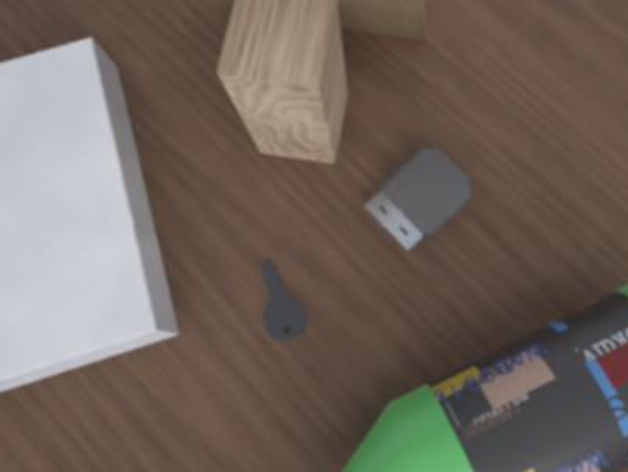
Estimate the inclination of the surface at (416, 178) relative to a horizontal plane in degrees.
0
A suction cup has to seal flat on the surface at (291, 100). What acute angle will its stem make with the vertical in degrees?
90
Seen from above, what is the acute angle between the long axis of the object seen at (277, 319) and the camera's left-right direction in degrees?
73
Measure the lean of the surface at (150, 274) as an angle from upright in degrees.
1
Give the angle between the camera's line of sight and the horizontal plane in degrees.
77
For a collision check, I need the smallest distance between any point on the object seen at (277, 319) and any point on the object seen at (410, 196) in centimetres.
5.4
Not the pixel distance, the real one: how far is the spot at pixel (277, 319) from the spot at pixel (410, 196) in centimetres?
9.1
